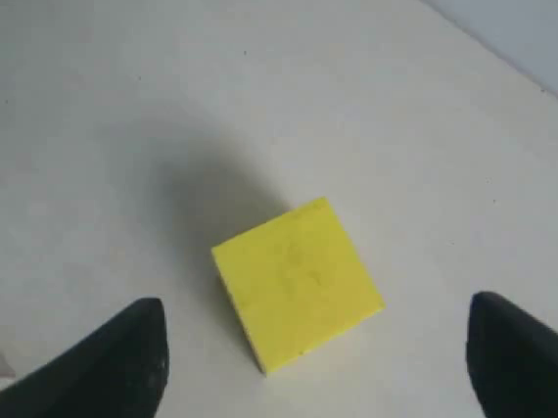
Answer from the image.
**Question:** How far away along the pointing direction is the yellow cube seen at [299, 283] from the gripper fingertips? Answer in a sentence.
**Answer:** The forward offset of the yellow cube seen at [299, 283] from the gripper's fingertips along the tool axis is 0.082 m.

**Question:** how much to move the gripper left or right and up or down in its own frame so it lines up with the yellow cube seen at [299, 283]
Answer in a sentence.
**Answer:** The sideways and vertical offset from the gripper's axis to the yellow cube seen at [299, 283] is 0.006 m left and 0.034 m down.

